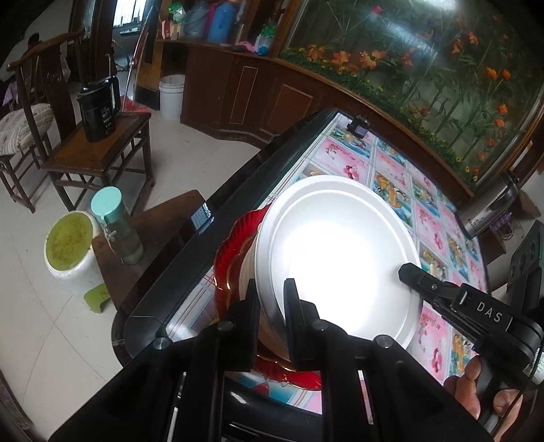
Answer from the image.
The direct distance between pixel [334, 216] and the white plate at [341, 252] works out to 0.032 m.
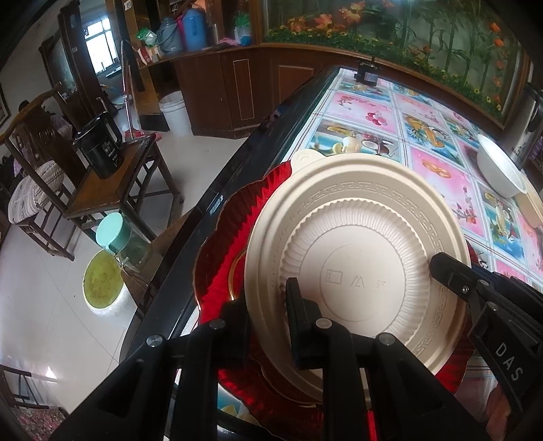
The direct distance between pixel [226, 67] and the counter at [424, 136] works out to 1.250 m.
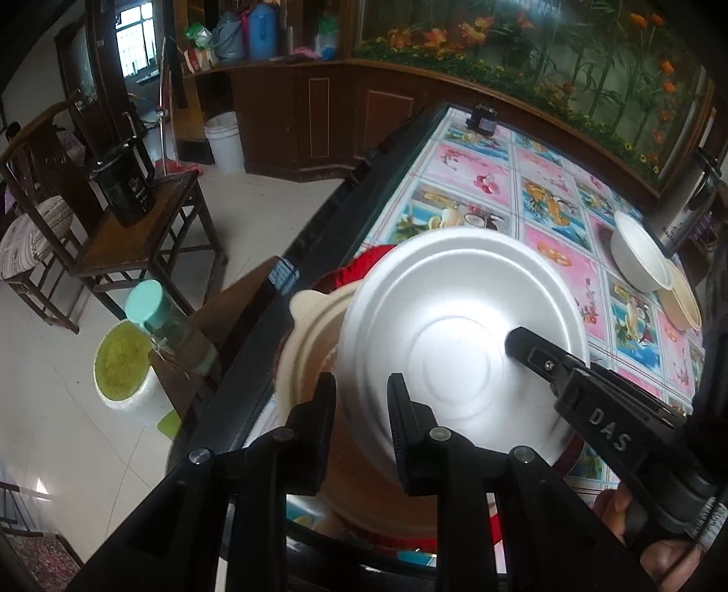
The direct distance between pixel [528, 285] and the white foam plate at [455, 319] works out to 0.046 m.
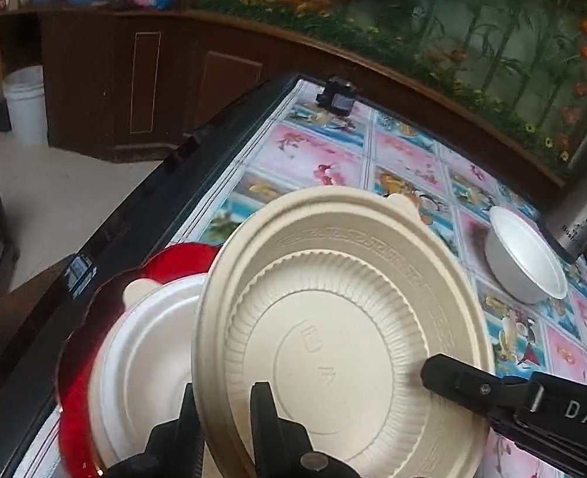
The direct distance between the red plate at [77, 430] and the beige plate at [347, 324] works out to 0.137 m.
